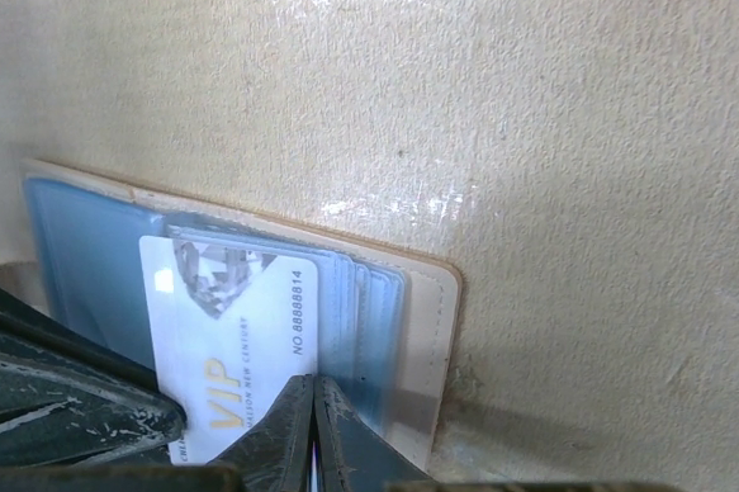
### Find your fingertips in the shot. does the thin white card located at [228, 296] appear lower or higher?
higher

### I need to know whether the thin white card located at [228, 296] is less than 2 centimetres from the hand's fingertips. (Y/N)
N

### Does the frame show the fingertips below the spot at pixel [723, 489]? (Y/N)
N

